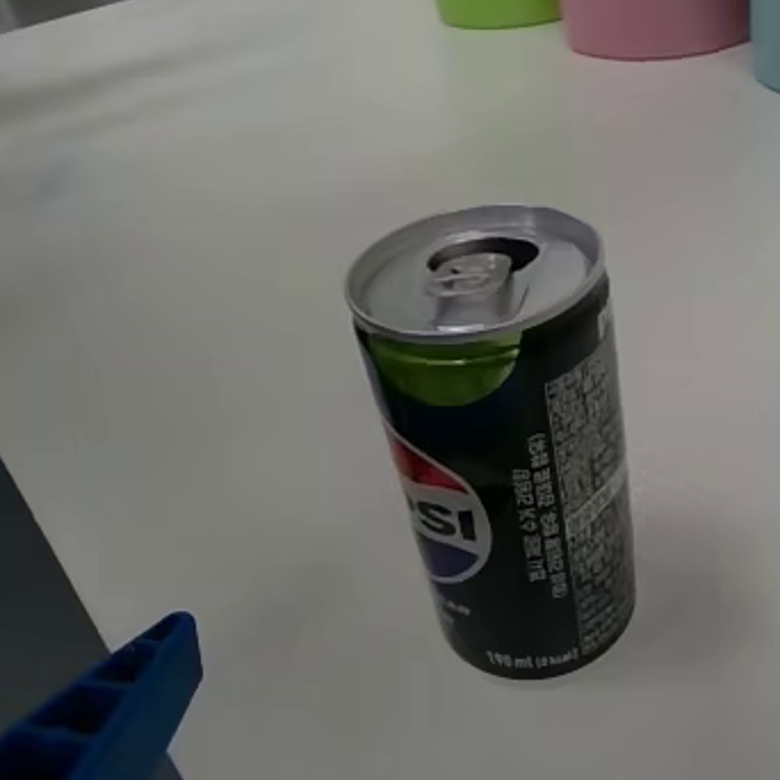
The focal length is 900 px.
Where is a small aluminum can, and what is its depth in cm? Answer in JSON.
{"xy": [496, 445], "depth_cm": 17.2}
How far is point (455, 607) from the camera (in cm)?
20.7
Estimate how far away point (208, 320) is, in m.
0.387
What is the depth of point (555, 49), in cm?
65.7
